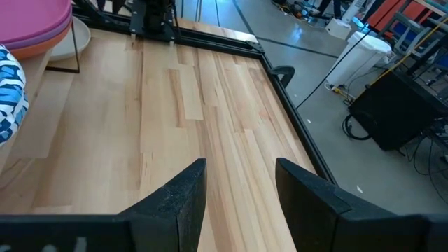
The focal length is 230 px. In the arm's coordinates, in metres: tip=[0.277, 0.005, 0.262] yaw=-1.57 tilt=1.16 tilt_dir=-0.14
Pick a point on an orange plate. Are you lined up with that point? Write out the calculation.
Orange plate: pixel (43, 47)
Going straight down, the gripper lands: below the image
Error right in the image ≈ -0.207 m
Error up in the image ≈ 0.197 m
Image right, in the arm's axes = (cos(yaw), sin(yaw)) = (cos(-1.57), sin(-1.57)) = (0.001, -1.000)
Image up, in the arm's axes = (-sin(yaw), cos(yaw)) = (1.000, 0.001)
Move = error right × image right + error up × image up = -0.207 × (0.001, -1.000) + 0.197 × (1.000, 0.001) = (0.197, 0.207) m
New position = tip + move = (0.277, 0.005) + (0.197, 0.207) = (0.474, 0.212) m
Length of the move = √(0.197² + 0.207²) = 0.286 m
Lined up (within 0.02 m)? 0.286 ≥ 0.02, so no
